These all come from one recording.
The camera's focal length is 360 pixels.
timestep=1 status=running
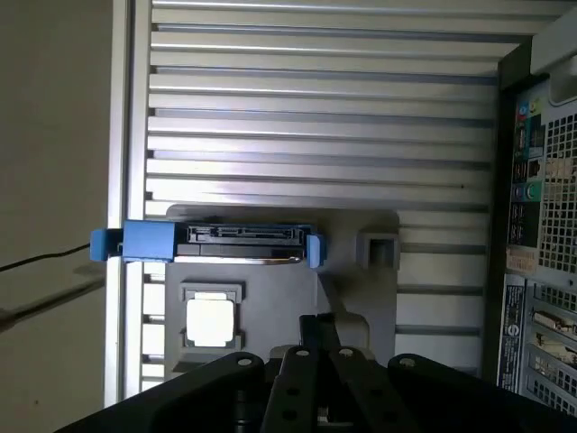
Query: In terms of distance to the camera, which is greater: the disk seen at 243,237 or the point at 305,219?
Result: Of the two, the disk seen at 243,237 and the point at 305,219, the farther is the point at 305,219.
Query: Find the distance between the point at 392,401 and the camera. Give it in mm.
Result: Looking through the camera, the point at 392,401 is about 84 mm away.
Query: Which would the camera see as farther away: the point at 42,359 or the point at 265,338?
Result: Of the point at 42,359 and the point at 265,338, the one farther from the camera is the point at 42,359.
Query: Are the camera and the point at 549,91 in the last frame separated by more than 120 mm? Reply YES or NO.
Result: YES.
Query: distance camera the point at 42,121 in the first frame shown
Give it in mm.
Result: The point at 42,121 in the first frame shown has a depth from the camera of 1155 mm.
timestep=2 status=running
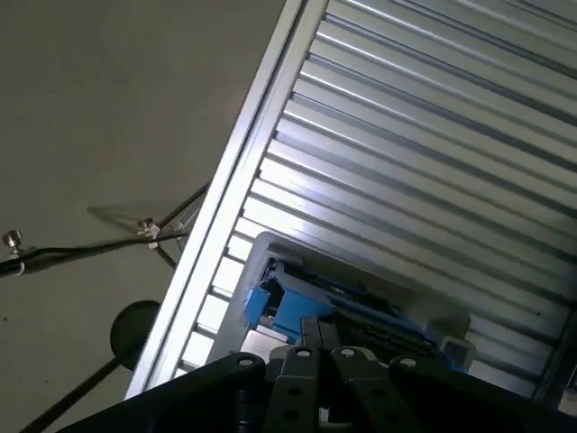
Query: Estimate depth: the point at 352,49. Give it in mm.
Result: Relative to the camera, the point at 352,49 sits at a depth of 342 mm.
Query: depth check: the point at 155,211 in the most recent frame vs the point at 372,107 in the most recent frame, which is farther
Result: Between the point at 155,211 in the most recent frame and the point at 372,107 in the most recent frame, the greater distance from the camera belongs to the point at 155,211 in the most recent frame.
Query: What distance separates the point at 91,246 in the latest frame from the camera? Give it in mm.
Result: The camera is separated from the point at 91,246 in the latest frame by 1142 mm.
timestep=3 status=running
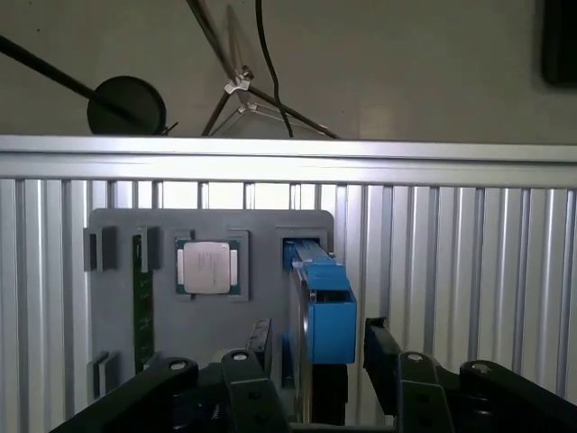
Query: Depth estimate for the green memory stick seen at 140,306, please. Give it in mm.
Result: The green memory stick seen at 140,306 lies at roughly 289 mm from the camera.
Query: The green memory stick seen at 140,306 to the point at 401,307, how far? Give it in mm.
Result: The direct distance between the green memory stick seen at 140,306 and the point at 401,307 works out to 219 mm.
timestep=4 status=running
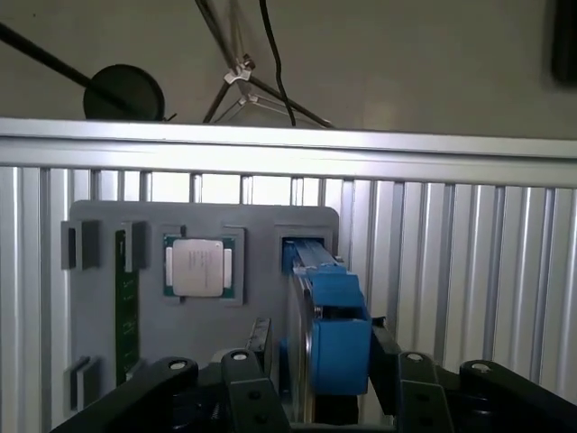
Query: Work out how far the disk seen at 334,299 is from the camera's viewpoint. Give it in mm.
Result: The camera sees the disk seen at 334,299 at a depth of 130 mm.
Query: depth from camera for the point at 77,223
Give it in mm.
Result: Judging by eye, the point at 77,223 is 252 mm from the camera.
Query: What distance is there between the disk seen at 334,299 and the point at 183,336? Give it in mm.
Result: The actual distance between the disk seen at 334,299 and the point at 183,336 is close to 183 mm.
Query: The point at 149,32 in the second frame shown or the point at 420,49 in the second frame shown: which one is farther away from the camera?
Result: Of the point at 149,32 in the second frame shown and the point at 420,49 in the second frame shown, the more distant from the viewpoint is the point at 149,32 in the second frame shown.
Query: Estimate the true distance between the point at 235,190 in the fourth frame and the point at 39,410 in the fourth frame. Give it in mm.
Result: The distance from the point at 235,190 in the fourth frame to the point at 39,410 in the fourth frame is 230 mm.
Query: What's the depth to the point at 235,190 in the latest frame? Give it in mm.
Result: The depth at the point at 235,190 in the latest frame is 282 mm.
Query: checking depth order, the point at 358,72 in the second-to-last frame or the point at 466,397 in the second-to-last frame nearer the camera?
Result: Looking at the point at 358,72 in the second-to-last frame and the point at 466,397 in the second-to-last frame, what sits nearer the lens is the point at 466,397 in the second-to-last frame.
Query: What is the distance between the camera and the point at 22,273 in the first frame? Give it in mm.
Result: The camera is separated from the point at 22,273 in the first frame by 1142 mm.
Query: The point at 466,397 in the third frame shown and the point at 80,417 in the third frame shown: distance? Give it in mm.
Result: The direct distance between the point at 466,397 in the third frame shown and the point at 80,417 in the third frame shown works out to 101 mm.
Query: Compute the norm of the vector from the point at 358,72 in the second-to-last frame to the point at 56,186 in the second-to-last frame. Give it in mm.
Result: The point at 358,72 in the second-to-last frame and the point at 56,186 in the second-to-last frame are 997 mm apart.
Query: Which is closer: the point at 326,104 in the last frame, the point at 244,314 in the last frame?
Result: Of the point at 326,104 in the last frame and the point at 244,314 in the last frame, the lower depth value goes to the point at 244,314 in the last frame.
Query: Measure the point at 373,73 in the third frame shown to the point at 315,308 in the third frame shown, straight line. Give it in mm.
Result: The segment joining the point at 373,73 in the third frame shown and the point at 315,308 in the third frame shown has a length of 1103 mm.
